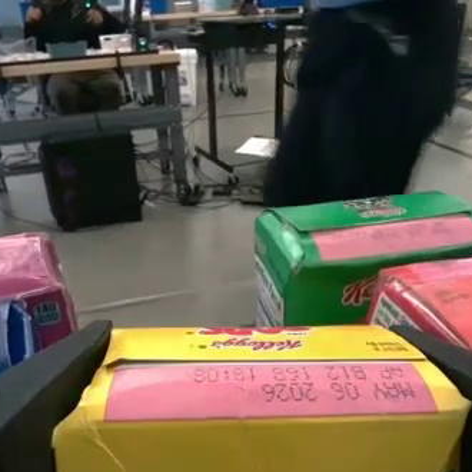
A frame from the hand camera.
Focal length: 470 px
<question>On which side should I place a label so it sits over the green box seen at (328, 243), left or right?</question>
<answer>right</answer>
<question>To spot the green box seen at (328, 243) near the beginning of an edge-to-edge sweep of the photo, should the sweep begin at the right or left edge?</question>
<answer>right</answer>
